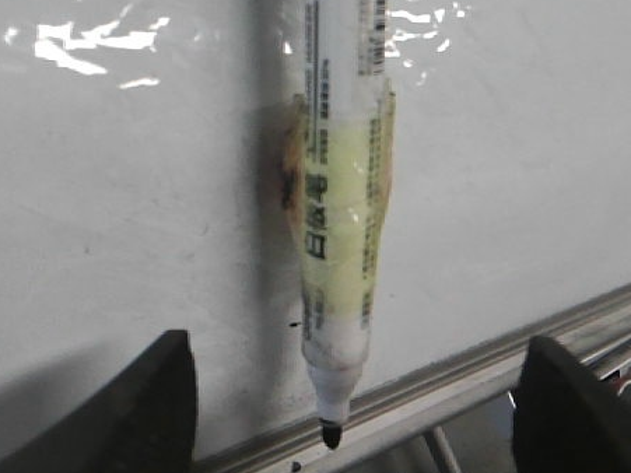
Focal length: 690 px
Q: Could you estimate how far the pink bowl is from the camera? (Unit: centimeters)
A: not found
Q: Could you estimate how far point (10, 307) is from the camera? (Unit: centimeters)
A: 13.1 centimetres
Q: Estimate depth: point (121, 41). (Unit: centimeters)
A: 12.4 centimetres
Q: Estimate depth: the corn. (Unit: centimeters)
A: not in frame
